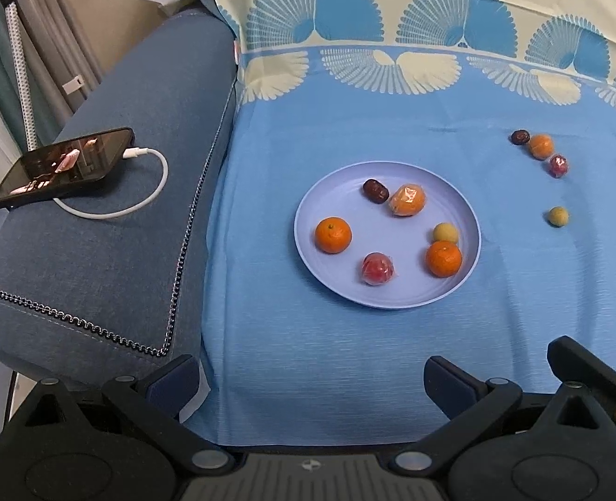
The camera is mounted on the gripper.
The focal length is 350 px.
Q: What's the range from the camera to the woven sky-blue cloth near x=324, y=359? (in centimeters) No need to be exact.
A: 30 cm.
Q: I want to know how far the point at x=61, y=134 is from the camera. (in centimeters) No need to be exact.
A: 32 cm.
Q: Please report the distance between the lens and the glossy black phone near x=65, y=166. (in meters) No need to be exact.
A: 0.25 m.
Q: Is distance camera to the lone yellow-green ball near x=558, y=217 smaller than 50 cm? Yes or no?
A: Yes.
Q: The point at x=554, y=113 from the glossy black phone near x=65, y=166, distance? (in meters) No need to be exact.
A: 0.73 m.
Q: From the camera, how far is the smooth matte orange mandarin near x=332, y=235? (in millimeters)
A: 348 mm.
